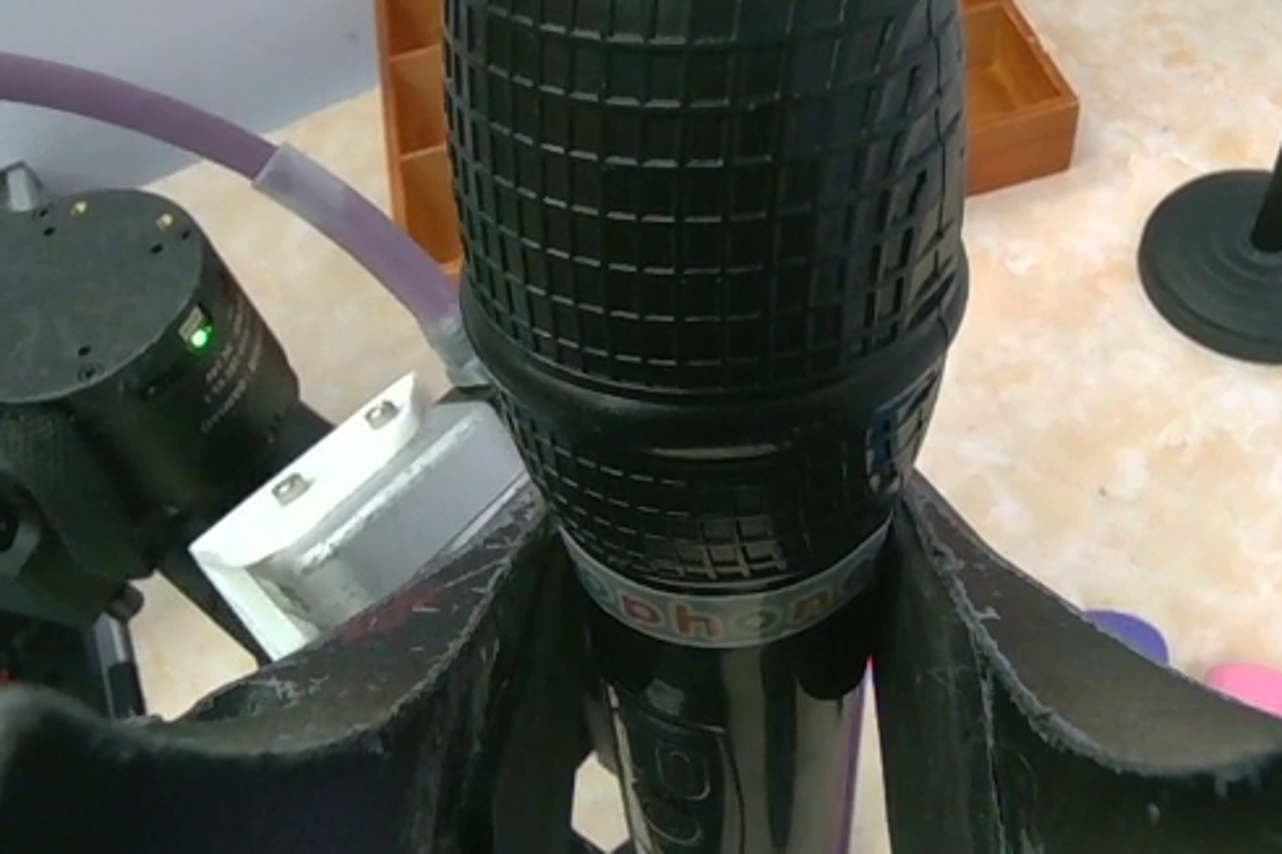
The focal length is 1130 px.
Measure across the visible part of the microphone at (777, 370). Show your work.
Real size ≈ 3.7 cm
Endpoints: (486, 370), (941, 370)
Apparent size = 941 − 486 = 455 px
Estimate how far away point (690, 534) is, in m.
0.098
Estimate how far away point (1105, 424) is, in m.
0.511
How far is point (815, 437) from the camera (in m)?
0.090
